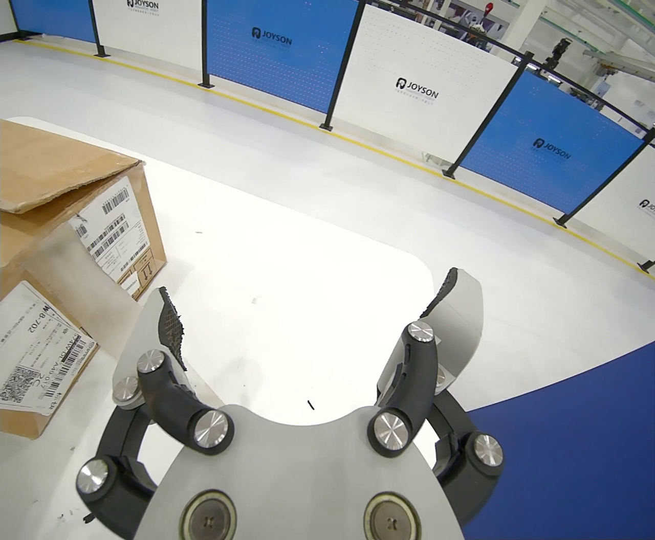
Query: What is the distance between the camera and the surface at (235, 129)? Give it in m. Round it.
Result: Somewhere near 2.09 m.
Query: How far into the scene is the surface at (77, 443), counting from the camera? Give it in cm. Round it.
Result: The surface at (77, 443) sits about 22 cm away.
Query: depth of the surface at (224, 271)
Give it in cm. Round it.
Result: Looks like 38 cm.
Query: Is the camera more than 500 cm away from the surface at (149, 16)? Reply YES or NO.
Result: NO
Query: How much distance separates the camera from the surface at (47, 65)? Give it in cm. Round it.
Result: Somewhere near 224 cm.
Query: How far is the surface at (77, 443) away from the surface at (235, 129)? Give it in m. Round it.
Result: The distance is about 2.35 m.
